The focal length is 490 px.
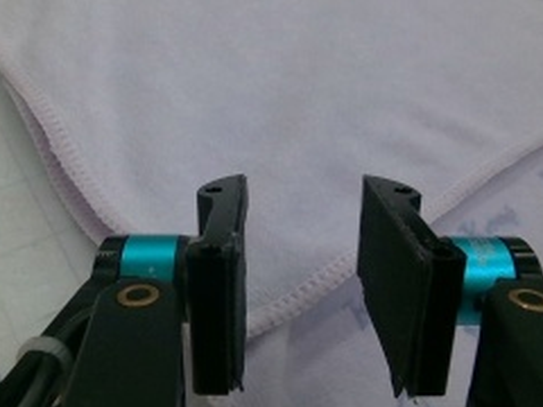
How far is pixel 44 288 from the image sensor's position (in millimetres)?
133

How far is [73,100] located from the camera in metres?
0.173

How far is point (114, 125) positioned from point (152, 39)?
55mm

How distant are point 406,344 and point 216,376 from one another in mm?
31

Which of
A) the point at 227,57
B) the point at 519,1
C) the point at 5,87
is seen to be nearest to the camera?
the point at 5,87

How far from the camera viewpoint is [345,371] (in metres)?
0.135

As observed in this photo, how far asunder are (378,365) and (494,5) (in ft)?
0.805

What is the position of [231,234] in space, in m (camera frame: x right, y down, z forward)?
(-0.006, 0.005, 0.079)

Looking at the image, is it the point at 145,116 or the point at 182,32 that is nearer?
the point at 145,116

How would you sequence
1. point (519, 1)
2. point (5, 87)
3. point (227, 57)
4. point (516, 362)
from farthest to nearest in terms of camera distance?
point (519, 1) > point (227, 57) > point (5, 87) > point (516, 362)

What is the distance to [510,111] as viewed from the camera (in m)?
0.228

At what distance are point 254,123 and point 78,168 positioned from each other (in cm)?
6.8

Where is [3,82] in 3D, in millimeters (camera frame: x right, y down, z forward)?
(-98, -44, 175)

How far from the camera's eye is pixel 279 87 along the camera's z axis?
0.666ft

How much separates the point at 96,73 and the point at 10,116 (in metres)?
0.035

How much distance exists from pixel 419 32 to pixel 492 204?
11.1 cm

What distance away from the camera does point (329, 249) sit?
0.157 metres

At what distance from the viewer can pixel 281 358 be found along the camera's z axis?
0.134m

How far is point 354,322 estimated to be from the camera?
143 mm

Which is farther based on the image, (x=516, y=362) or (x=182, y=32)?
(x=182, y=32)

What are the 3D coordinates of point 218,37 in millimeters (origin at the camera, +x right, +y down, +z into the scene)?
(-24, -74, 216)

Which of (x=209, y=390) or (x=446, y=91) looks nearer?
(x=209, y=390)

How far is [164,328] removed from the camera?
61 mm
